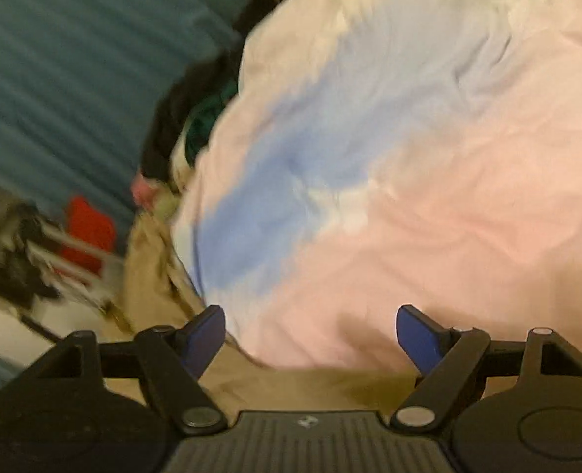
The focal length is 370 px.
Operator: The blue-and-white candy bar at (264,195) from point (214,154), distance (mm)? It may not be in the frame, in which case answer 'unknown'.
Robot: unknown
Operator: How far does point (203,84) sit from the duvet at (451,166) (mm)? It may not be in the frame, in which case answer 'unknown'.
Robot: 1088 mm.
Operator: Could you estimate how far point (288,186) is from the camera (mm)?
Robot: 374 mm.
